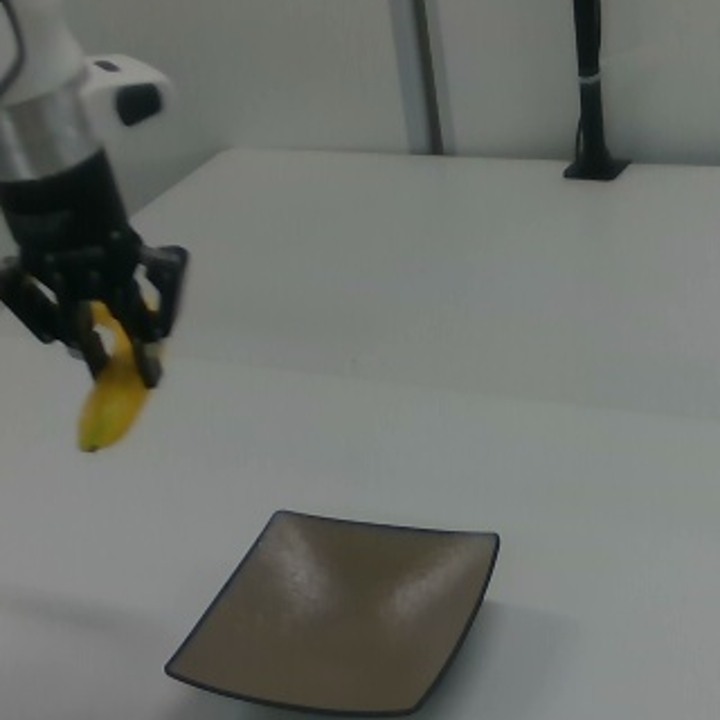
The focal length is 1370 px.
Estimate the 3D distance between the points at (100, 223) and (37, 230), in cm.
3.9
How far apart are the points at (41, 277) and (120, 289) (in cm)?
5.3
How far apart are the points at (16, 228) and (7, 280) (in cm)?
6.7
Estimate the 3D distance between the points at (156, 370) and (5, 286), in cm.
11.4
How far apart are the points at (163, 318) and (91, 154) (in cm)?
11.7
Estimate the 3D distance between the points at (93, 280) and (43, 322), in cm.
6.3
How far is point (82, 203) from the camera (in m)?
0.848
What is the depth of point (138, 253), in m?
0.891
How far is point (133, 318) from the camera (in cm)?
91.8
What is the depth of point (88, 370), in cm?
95.4
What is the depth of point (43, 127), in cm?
80.5
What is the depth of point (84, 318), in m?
0.948
